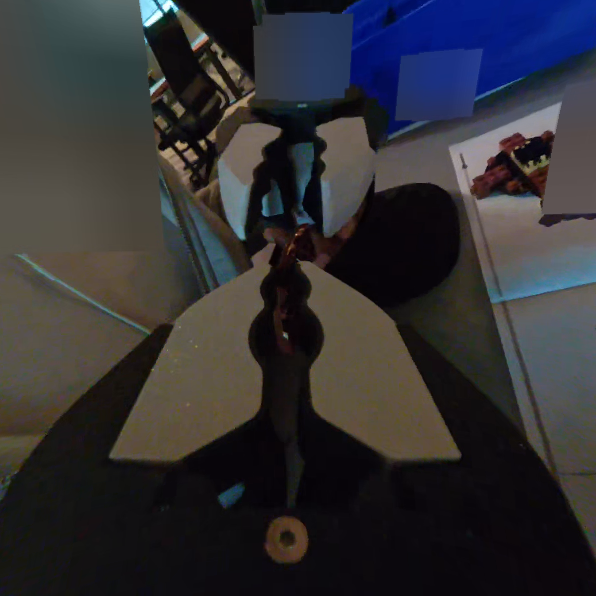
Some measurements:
- What is the distance between the camera and pixel (262, 503)? A rough figure will do. Tell me briefly.
- About 23 cm.
- What distance separates pixel (285, 428) from the camera? A rough figure will do. Answer in a sentence.
- Pixel (285, 428) sits about 26 cm away.
- Depth to pixel (487, 457), please. A rough figure will do. Tell me briefly.
- Close to 6 cm.
- Which one is more distant from the lens: pixel (575, 272) or pixel (14, 377)? Tell me briefly.
- Pixel (575, 272), I'd say.
- Which of these two is further from the camera: pixel (37, 349), pixel (417, 221)? Answer in a sentence.
- Pixel (417, 221) sits farther back.
